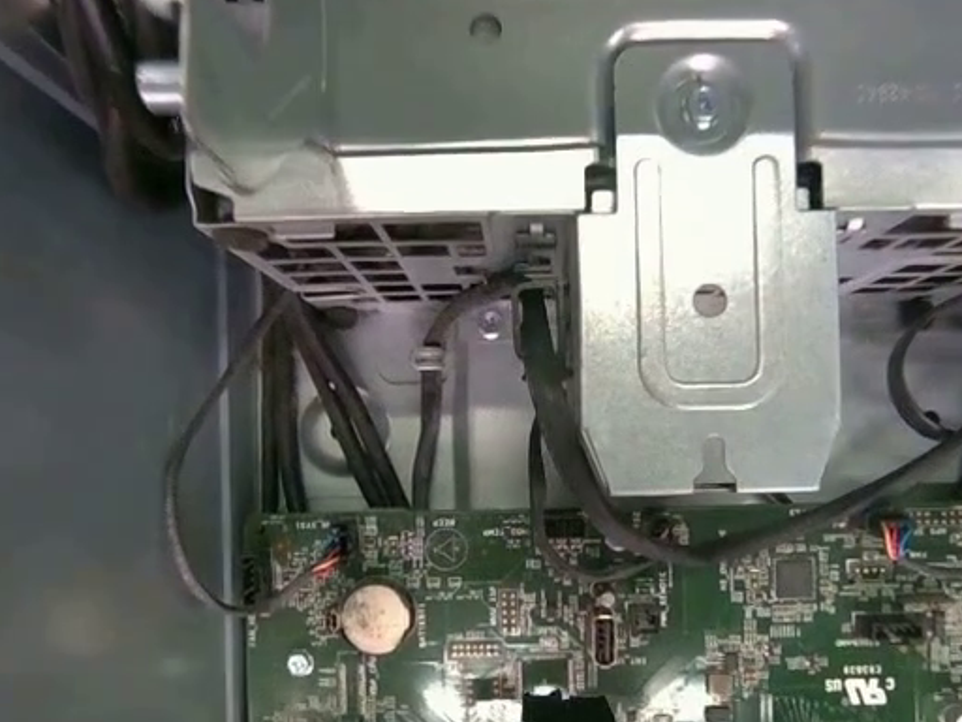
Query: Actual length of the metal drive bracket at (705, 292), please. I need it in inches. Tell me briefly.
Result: Probably 3.5 in.
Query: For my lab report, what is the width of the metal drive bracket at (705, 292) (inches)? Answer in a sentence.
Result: My estimate is 1.9 in.
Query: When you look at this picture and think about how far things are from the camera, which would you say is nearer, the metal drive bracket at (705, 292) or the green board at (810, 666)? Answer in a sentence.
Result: The closer one is the metal drive bracket.
